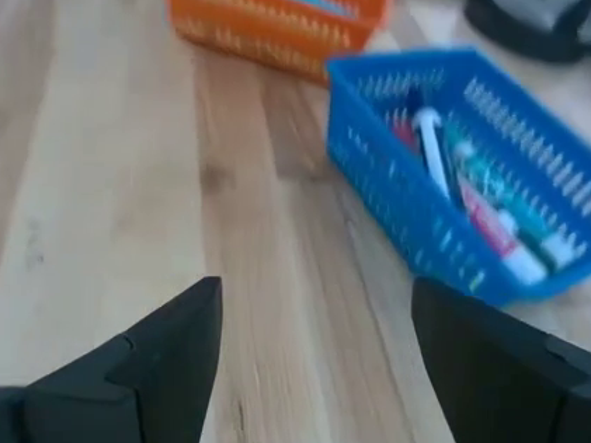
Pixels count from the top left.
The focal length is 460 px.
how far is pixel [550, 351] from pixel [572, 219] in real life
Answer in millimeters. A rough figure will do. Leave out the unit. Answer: 213
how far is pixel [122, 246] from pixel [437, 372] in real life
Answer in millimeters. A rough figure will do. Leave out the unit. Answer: 158
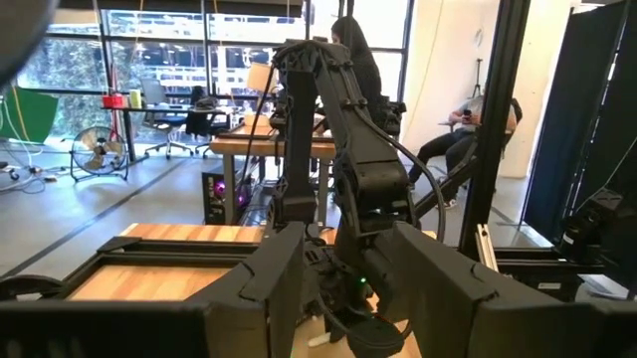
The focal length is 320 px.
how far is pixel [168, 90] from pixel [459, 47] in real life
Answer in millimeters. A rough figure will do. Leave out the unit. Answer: 3770
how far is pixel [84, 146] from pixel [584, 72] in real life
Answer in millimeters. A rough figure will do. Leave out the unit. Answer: 5075
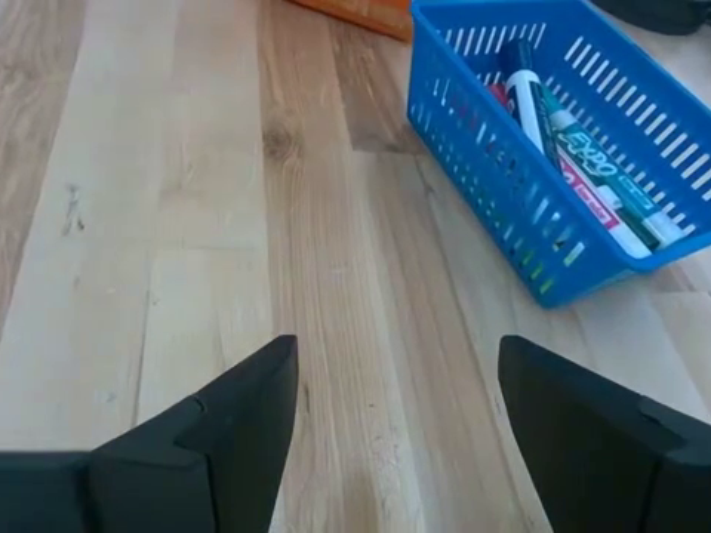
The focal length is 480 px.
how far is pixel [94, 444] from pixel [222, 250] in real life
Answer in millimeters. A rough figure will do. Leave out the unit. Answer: 80
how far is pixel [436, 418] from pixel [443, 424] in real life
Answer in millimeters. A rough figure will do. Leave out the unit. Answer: 3
